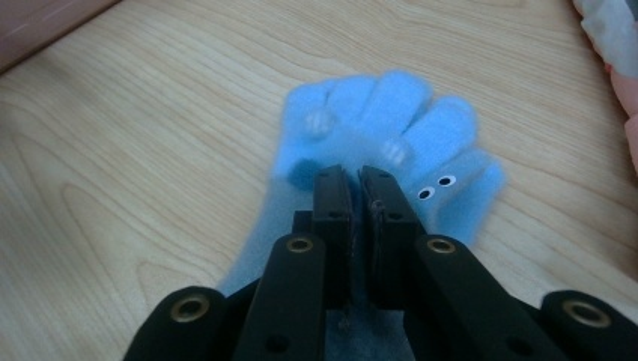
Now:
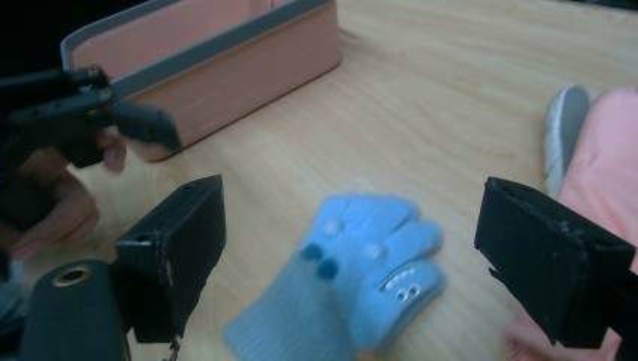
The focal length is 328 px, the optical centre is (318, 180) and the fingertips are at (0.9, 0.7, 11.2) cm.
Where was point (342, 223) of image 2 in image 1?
[332, 114]
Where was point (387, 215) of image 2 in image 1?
[397, 96]
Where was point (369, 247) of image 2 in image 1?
[387, 146]
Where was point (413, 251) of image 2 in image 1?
[451, 149]
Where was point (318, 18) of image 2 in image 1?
out of view
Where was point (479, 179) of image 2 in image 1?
[492, 36]
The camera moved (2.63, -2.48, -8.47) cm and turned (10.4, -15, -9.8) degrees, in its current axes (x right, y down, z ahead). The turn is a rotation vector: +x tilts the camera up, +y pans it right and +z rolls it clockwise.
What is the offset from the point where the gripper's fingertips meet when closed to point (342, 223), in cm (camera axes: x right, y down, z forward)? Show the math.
In image 1: (332, 114)
Lens distortion: small
Without the rotation = (332, 114) rotated by (-10.4, 15, 9.8) degrees = (426, 184)
Parallax in x = 426 - 342 = 84 px
Pixels from centre = 426 - 318 = 108 px
Depth = (focal length · move right - pixels from centre · move ahead) / parallax = (328 · 2.63 - 108 · (-8.47)) / 84 = (862.64 - (-914.76)) / 84 = 1777.4 / 84 = 21.2 cm
Right of the camera = (x - centre x) · depth / focal length = (342 - 318) · 21.2 / 328 = 1.6 cm
Down from the camera = (y - centre y) · depth / focal length = (223 - 180) · 21.2 / 328 = 2.8 cm
Offset = (right, down, depth) - fingertips = (1.6, 2.8, 21.2) - (0.9, 0.7, 11.2) = (0.7, 2.1, 10.0) cm
Between the fingers? no
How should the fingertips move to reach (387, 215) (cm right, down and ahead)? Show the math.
In image 1: (397, 96)
Lens distortion: small
Without the rotation = (397, 96) rotated by (-10.4, 15, 9.8) degrees = (502, 175)
Parallax in x = 502 - 387 = 115 px
Pixels from centre = 502 - 318 = 184 px
Depth = (focal length · move right - pixels from centre · move ahead) / parallax = (328 · 2.63 - 184 · (-8.47)) / 115 = (862.64 - (-1558.48)) / 115 = 2421.12 / 115 = 21.1 cm
Right of the camera = (x - centre x) · depth / focal length = (387 - 318) · 21.1 / 328 = 4.4 cm
Down from the camera = (y - centre y) · depth / focal length = (215 - 180) · 21.1 / 328 = 2.3 cm
Offset = (right, down, depth) - fingertips = (4.4, 2.3, 21.1) - (0.9, 0.7, 11.2) = (3.5, 1.6, 9.9) cm
Between the fingers? no
